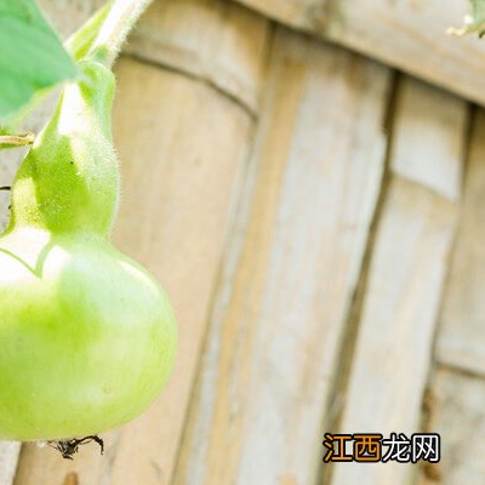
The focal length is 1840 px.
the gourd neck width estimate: 3.1 cm
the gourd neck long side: 5.9 cm
